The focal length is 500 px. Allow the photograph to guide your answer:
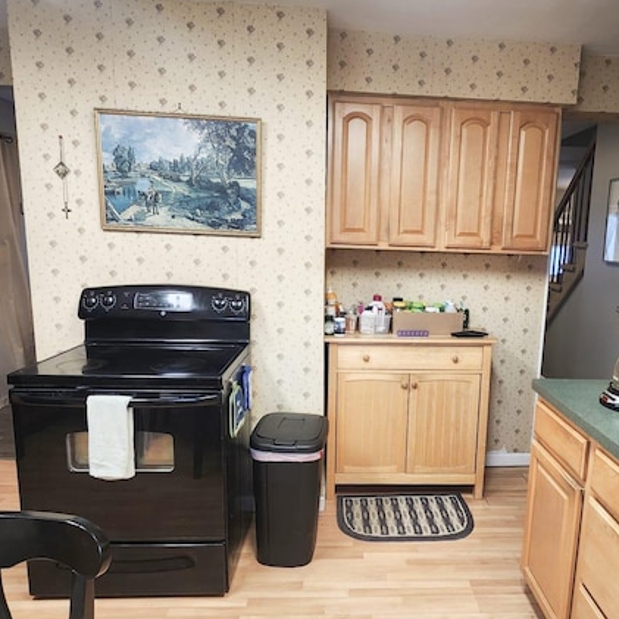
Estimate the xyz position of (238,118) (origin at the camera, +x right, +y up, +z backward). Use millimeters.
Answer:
(-331, 926, -2531)

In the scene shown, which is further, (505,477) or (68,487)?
(505,477)

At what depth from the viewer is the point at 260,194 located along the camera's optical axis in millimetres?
2579

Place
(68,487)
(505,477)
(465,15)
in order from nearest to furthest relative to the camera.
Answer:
(68,487) → (465,15) → (505,477)

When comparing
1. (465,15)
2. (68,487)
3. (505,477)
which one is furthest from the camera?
(505,477)

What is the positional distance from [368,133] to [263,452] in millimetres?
1736

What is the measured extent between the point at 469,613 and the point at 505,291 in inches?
73.1

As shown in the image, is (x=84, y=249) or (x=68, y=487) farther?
(x=84, y=249)

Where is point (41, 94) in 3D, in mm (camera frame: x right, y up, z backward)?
(-1243, 1006, -2553)

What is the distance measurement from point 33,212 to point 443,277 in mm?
2229

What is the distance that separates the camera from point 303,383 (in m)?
2.69

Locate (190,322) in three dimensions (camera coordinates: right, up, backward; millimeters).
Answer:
(-573, -69, -2548)

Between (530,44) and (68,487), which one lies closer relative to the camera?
(68,487)

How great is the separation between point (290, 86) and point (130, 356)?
4.87 feet

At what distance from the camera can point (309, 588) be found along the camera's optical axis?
2058mm

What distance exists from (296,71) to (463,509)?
2424mm

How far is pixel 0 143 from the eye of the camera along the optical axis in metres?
4.38

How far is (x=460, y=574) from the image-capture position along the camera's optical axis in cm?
210

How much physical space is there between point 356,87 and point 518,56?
90 centimetres

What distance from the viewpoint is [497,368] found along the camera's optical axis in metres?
3.11

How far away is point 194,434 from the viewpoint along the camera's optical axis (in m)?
1.92

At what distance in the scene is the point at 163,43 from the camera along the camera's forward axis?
251cm

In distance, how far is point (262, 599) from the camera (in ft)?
6.60
